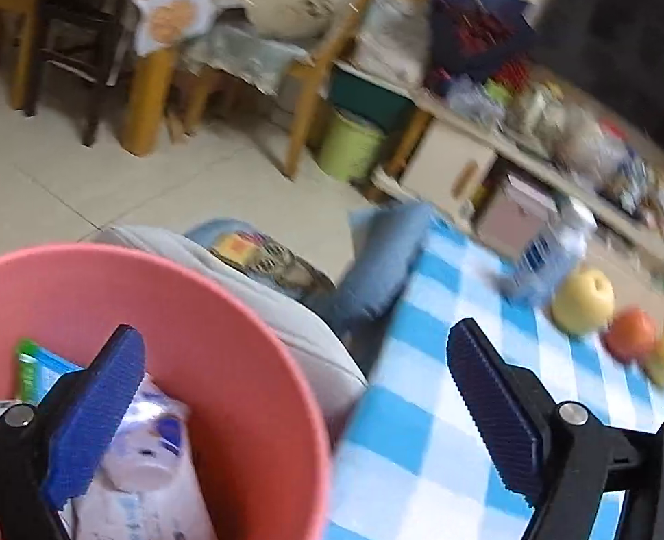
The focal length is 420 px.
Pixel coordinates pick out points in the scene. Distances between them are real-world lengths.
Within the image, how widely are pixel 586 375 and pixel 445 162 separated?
1106mm

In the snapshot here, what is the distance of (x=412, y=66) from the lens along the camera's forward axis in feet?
4.584

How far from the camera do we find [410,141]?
1433mm

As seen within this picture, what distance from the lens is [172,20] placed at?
0.952 metres

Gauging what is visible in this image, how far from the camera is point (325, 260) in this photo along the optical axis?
3.977 ft

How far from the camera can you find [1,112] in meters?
1.071

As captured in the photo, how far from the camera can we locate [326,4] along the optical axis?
3.504 feet

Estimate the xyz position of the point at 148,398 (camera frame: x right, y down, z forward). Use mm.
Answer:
(-119, 89, 251)

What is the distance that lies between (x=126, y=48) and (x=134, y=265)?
1.137m

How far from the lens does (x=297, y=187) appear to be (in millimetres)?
1462

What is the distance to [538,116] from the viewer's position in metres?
1.263

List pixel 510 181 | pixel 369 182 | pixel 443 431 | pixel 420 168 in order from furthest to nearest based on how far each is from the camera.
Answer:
pixel 369 182 → pixel 420 168 → pixel 510 181 → pixel 443 431

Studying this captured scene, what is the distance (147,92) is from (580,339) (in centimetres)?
123.9

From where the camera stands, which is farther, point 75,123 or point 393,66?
point 393,66

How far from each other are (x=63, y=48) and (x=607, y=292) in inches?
65.77

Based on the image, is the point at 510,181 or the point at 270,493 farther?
the point at 510,181

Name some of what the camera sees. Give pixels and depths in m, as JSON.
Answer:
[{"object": "pink bin", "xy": [247, 383], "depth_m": 0.226}, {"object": "crumpled white pouch", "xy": [144, 506], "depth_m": 0.202}, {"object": "blue snack packet", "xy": [38, 373], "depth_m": 0.207}]

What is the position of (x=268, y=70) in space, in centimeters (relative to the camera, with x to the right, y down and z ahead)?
(-19.9, -63.5, 122.7)
